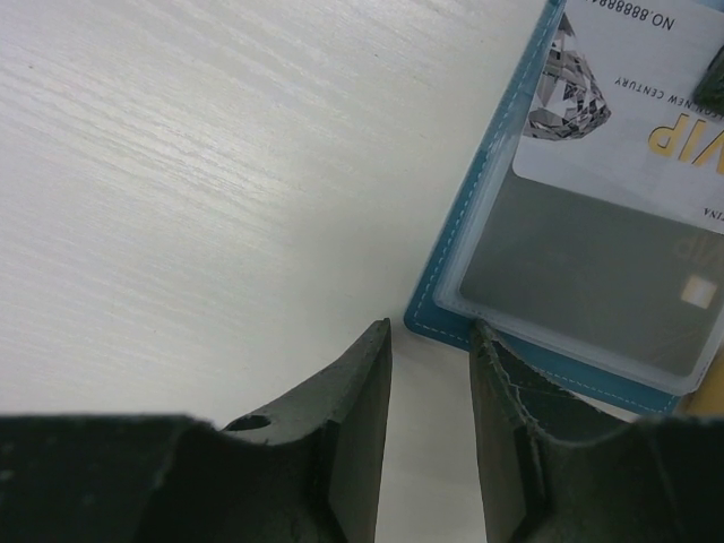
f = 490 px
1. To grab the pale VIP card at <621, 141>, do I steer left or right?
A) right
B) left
A
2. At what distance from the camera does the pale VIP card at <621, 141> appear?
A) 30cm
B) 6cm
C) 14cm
C
